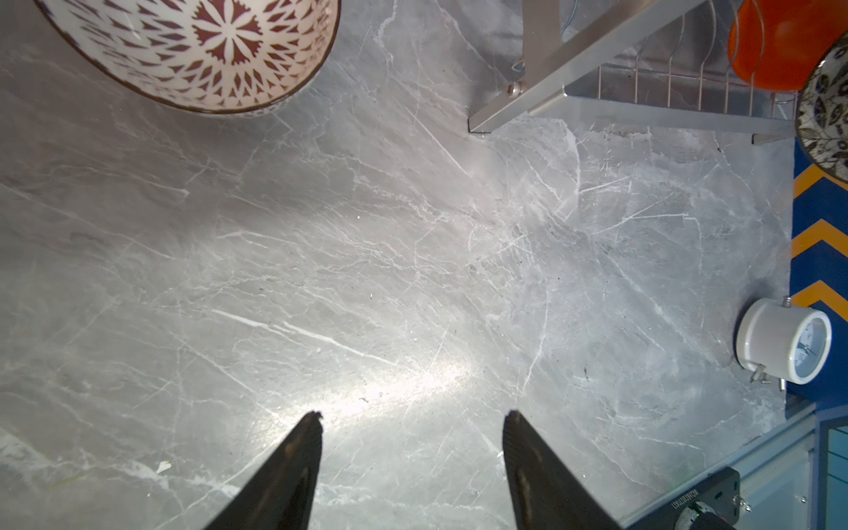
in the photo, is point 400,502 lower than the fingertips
Yes.

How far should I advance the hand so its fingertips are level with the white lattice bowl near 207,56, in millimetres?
Around 128 millimetres to go.

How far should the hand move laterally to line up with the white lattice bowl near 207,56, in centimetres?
Around 11.2 centimetres left.

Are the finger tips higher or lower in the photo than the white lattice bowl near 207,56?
In the photo, the finger tips appear lower than the white lattice bowl near 207,56.

